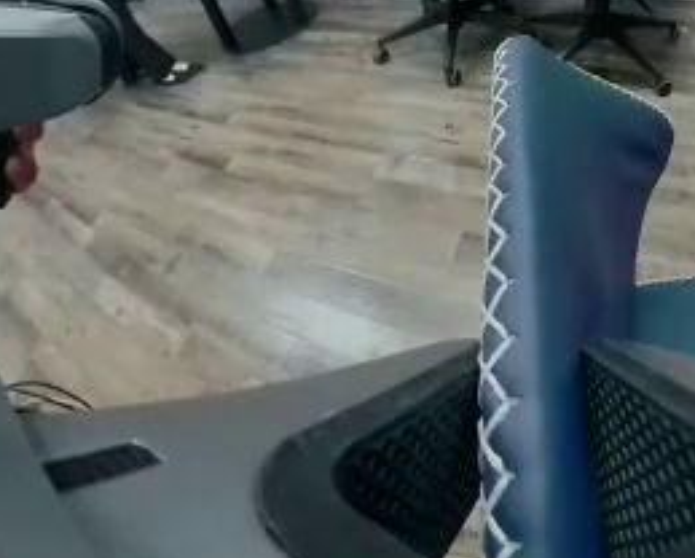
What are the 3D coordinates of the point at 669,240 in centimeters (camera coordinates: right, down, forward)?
(75.7, -4.5, 78.0)

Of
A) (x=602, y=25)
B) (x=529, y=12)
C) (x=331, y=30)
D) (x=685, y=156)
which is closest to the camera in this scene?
(x=685, y=156)

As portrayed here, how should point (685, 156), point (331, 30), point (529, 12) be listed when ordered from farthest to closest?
point (331, 30), point (529, 12), point (685, 156)

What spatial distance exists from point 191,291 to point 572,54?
4.698 ft

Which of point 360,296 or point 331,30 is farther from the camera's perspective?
point 331,30

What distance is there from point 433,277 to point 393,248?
0.482 feet

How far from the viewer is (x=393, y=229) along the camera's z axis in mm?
1132

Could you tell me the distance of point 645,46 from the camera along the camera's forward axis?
1.061 metres

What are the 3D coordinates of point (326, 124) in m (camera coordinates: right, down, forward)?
(-0.101, -0.533, 1.453)

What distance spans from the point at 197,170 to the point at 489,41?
1243mm

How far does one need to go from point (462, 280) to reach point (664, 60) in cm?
113.8

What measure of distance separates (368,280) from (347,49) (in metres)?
1.150

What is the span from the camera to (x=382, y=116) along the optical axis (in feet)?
4.484

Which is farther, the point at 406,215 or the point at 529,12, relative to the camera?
the point at 529,12

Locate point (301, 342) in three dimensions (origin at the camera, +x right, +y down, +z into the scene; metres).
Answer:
(-0.111, 0.152, 1.092)

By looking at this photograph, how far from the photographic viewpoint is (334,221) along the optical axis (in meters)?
1.226

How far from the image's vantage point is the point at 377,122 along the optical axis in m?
1.364

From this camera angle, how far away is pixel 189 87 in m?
1.952

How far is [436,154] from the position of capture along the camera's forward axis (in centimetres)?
120.0

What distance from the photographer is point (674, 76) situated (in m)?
0.951

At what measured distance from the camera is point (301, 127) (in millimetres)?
1489

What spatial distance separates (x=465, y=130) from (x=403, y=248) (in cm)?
44.9

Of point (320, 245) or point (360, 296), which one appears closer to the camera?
point (360, 296)
